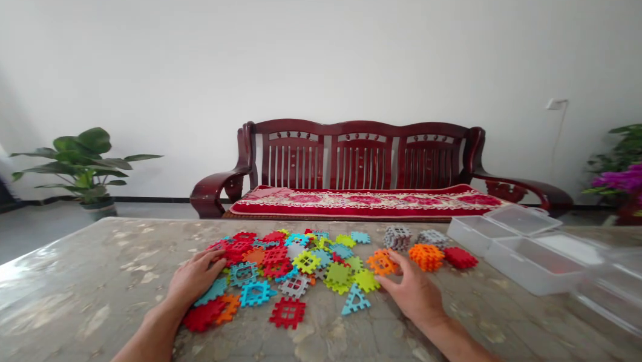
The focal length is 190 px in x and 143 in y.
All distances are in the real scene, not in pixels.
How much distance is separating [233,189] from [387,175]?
107.0 cm

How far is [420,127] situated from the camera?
137.0 centimetres

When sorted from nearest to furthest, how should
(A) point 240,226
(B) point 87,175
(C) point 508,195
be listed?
(A) point 240,226 → (C) point 508,195 → (B) point 87,175

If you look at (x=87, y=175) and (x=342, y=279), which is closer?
(x=342, y=279)

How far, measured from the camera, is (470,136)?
1371 millimetres

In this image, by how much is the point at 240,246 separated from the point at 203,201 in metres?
0.536

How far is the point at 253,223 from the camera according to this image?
64.0cm

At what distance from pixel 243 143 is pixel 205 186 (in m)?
0.545

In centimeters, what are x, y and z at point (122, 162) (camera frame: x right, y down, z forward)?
(-134.4, -16.6, 127.2)

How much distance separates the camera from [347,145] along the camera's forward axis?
1.383 meters

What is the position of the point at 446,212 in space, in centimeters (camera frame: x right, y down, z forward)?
(64.0, 21.3, 98.5)

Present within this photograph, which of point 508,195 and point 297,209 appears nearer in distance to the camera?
point 297,209

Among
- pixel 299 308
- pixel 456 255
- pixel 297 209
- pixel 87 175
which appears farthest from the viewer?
pixel 87 175

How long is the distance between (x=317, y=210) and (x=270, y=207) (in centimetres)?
24.6

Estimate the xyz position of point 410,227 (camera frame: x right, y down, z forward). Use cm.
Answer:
(29.4, 20.2, 63.3)

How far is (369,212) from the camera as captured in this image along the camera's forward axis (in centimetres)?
95.5

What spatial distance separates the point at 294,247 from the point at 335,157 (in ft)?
3.419

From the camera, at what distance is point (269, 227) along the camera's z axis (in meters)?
0.614

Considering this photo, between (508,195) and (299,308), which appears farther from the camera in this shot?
(508,195)

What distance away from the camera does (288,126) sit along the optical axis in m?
1.320

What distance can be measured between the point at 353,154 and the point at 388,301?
3.869 feet

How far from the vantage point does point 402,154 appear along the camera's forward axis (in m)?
1.414

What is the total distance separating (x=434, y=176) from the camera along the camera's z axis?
1443 millimetres
